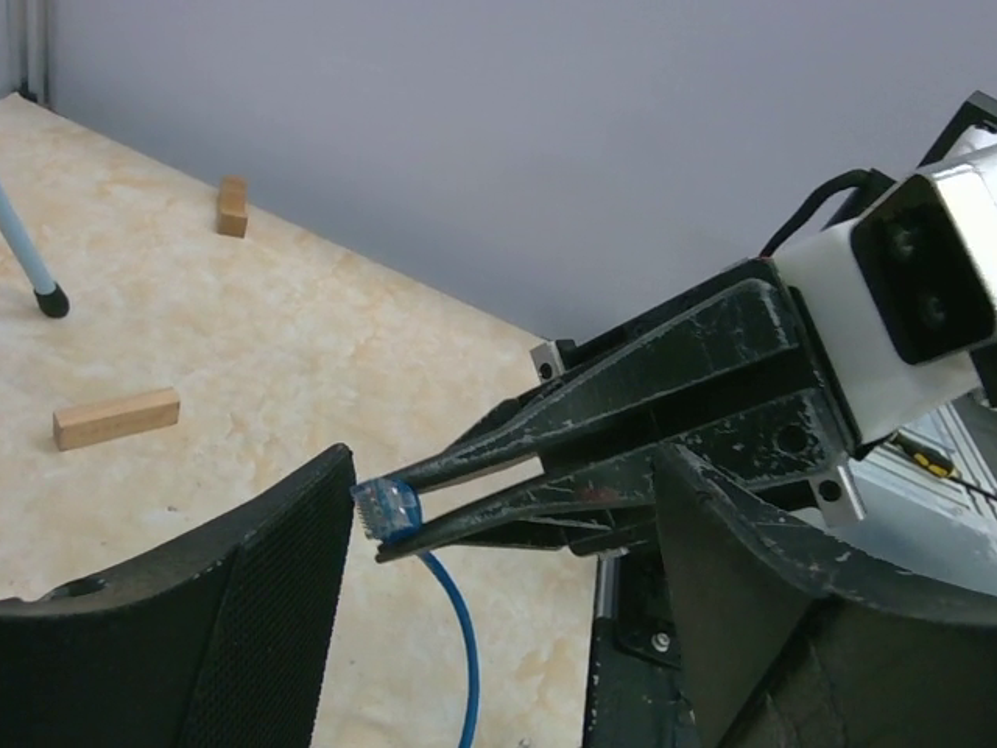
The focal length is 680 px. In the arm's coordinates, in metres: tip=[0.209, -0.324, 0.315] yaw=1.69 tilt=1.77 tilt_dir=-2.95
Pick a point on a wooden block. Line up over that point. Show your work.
Wooden block: at (88, 424)
Spot straight below the gripper: below the picture
Gap right in the picture: about -0.188 m
Gap up in the picture: about 0.215 m
Picture right, in the arm's axes = (cos(yaw), sin(yaw)) = (cos(1.69), sin(1.69)) = (-0.119, 0.993)
Picture up, in the arm's axes = (-sin(yaw), cos(yaw)) = (-0.993, -0.119)
Move = gap right * picture right + gap up * picture up = -0.188 * (-0.119, 0.993) + 0.215 * (-0.993, -0.119) = (-0.191, -0.212) m
New position = tip + move = (0.209, -0.324) + (-0.191, -0.212) = (0.018, -0.536) m
Distance to move = sqrt((-0.191)^2 + (-0.212)^2) = 0.285 m
Lined up already (within 0.02 m)? 0.285 >= 0.02, so no
